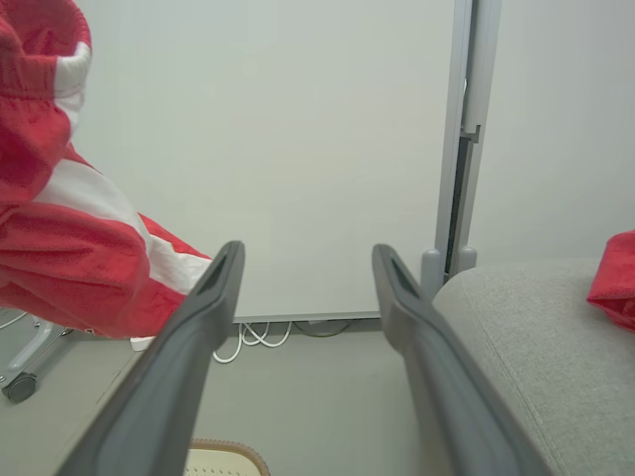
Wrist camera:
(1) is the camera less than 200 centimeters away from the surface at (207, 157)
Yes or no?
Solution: yes
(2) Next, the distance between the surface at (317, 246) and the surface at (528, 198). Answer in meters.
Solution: Just about 0.449 meters.
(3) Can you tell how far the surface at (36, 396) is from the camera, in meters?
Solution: It's 0.695 meters away.
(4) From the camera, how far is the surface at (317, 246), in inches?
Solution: Around 28.1 inches.
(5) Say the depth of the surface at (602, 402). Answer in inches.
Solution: The surface at (602, 402) sits about 9.4 inches away.
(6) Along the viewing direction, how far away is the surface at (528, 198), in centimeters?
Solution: 66.6 centimeters, roughly.
